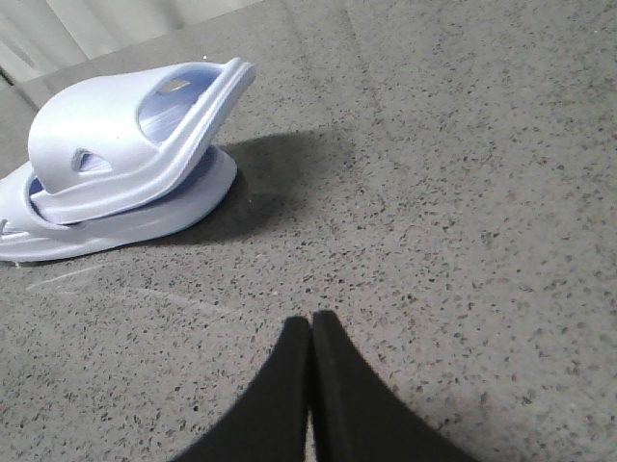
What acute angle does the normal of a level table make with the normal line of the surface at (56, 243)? 83 deg
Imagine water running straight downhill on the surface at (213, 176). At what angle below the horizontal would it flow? 88 deg
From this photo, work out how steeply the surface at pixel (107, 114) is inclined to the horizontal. 14 deg
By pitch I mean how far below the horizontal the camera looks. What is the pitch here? 40 deg
